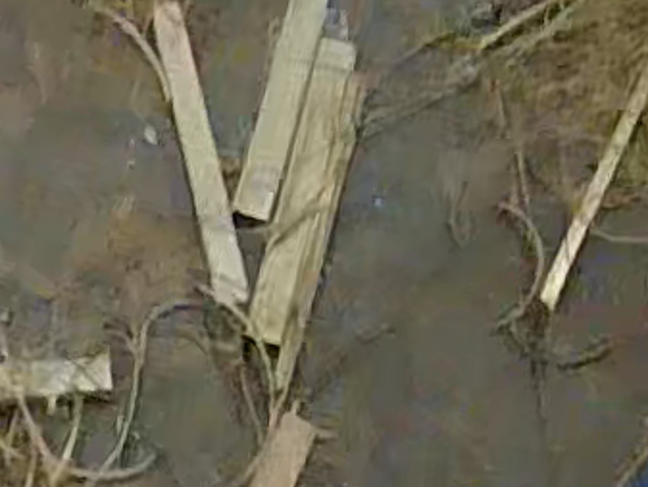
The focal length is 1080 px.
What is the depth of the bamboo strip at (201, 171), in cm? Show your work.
Endpoints: (165, 0), (235, 305)
Actual size: about 20.9 cm
Size in pixels = sqrt((235 - 165)^2 + (305 - 0)^2) = 313 px
Depth = focal length * actual size / size in pixels = 1080 * 20.9 / 313 = 72.1 cm
